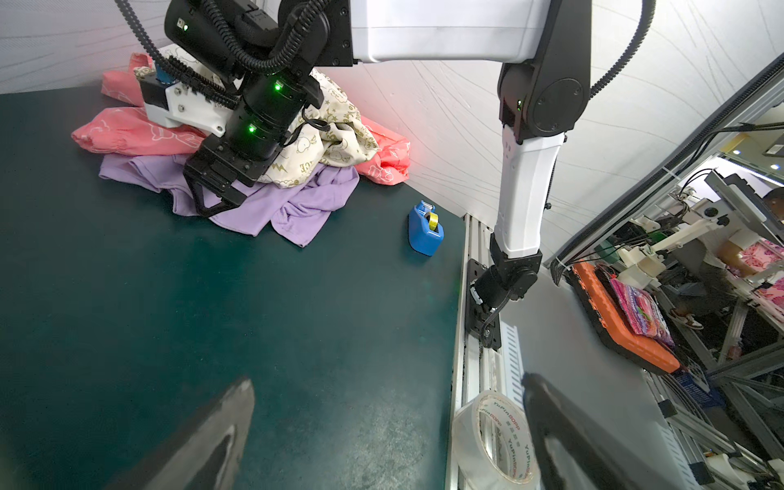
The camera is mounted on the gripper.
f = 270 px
Tell me if the blue tape dispenser would slide into a 9 cm opening without touching the sides. Yes or no?
Answer: yes
what length is the blue tape dispenser
No need to be exact.
Answer: 12 cm
I'm trying to figure out if the coral-pink cloth located at (121, 131) or the blue tape dispenser is closer to the camera. Which?
Answer: the coral-pink cloth
